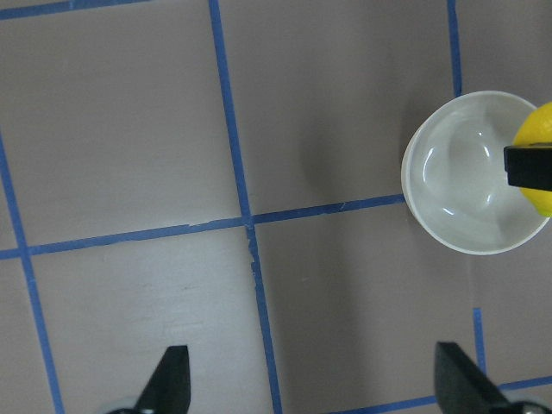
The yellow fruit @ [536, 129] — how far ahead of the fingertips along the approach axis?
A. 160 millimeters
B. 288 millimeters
A.
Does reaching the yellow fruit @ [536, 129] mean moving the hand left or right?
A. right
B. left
A.
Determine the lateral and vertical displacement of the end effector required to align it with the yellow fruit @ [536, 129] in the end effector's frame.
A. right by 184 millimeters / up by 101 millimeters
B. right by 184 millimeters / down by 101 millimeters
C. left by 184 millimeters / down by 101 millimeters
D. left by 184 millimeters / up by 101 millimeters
A.
